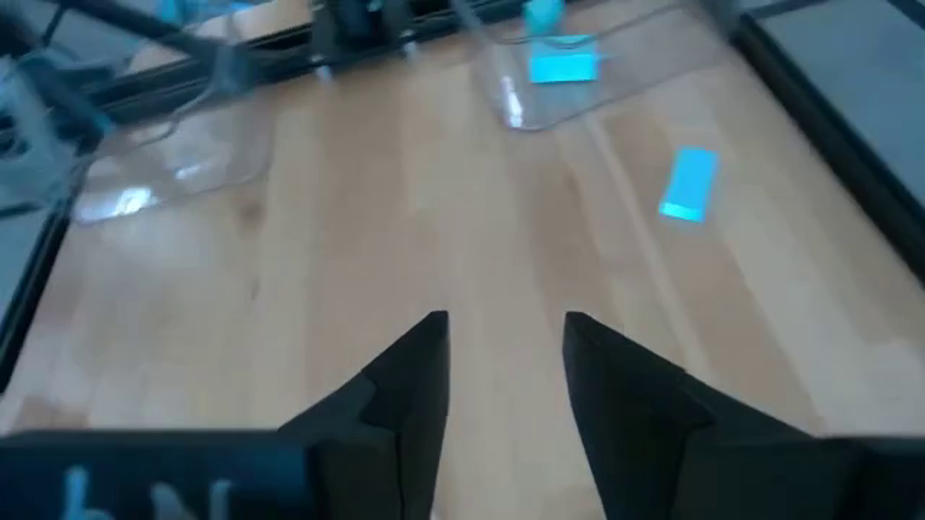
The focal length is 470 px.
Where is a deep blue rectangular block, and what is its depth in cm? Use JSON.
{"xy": [685, 200], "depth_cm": 36.5}
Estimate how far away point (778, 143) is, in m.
0.391
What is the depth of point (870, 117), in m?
0.385
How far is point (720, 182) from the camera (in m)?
0.382
